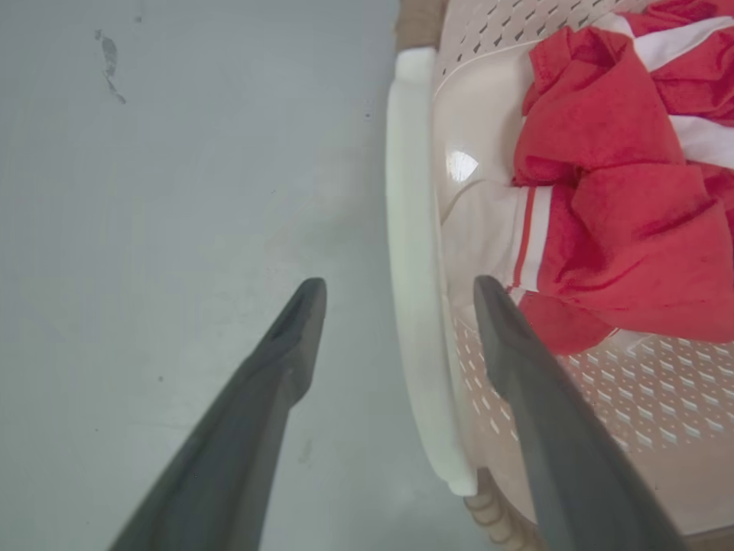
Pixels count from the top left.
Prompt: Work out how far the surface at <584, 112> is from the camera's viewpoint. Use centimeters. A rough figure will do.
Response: 18 cm

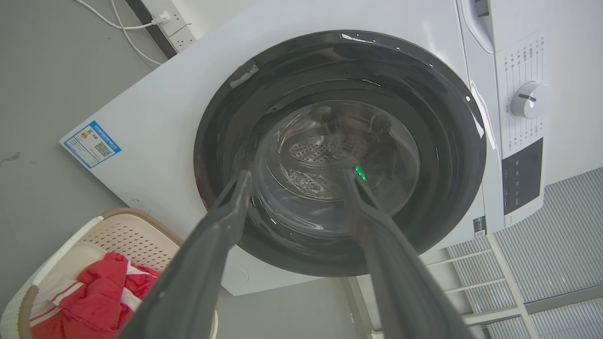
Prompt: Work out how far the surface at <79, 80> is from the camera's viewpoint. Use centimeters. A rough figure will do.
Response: 56 cm

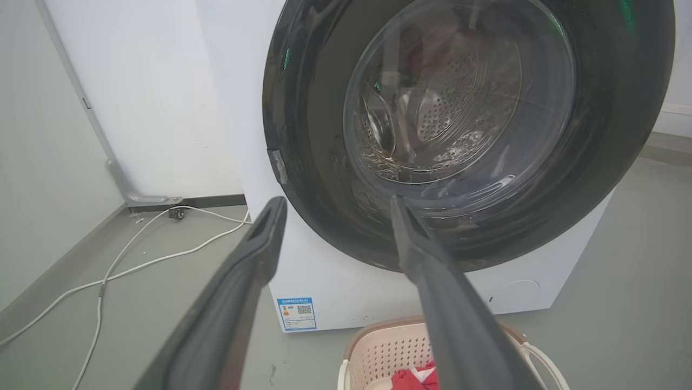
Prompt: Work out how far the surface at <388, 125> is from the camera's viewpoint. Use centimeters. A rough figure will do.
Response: 40 cm

